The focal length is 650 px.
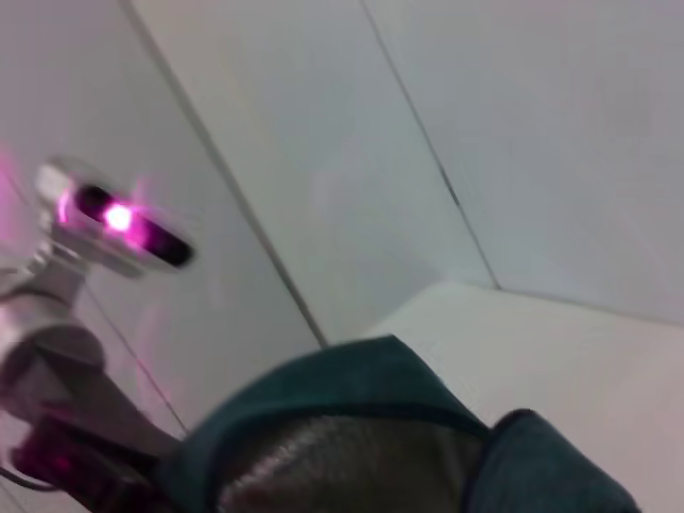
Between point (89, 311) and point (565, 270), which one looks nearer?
point (565, 270)

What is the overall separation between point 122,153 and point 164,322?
14.76 inches

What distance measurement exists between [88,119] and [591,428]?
1.168 metres

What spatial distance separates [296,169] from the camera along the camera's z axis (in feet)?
3.272

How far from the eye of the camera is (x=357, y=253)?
999 millimetres

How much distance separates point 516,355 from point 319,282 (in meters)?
0.715

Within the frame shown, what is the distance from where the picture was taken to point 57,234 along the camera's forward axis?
1.218ft

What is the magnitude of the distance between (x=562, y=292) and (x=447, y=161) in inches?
6.81

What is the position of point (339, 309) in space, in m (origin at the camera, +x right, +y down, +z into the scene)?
(-0.019, 0.097, 1.260)

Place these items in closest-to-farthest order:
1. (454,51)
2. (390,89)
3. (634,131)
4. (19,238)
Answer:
(634,131)
(454,51)
(390,89)
(19,238)

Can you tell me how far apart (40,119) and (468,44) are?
40.87 inches

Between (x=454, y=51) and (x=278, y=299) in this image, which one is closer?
(x=454, y=51)

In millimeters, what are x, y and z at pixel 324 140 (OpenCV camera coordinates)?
(-33, -158, 855)

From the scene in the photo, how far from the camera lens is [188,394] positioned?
4.867 feet

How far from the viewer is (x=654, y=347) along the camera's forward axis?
1.741 ft

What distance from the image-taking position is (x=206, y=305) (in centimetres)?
146.3

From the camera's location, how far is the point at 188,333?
1461 millimetres

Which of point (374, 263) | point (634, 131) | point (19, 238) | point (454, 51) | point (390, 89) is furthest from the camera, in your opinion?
point (19, 238)

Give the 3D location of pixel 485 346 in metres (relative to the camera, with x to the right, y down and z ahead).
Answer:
(0.135, 0.087, 0.643)

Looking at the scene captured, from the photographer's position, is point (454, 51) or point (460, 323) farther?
point (460, 323)

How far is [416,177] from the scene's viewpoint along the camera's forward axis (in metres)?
0.726

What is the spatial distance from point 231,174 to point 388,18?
0.858 metres

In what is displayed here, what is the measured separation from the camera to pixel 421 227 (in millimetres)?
783
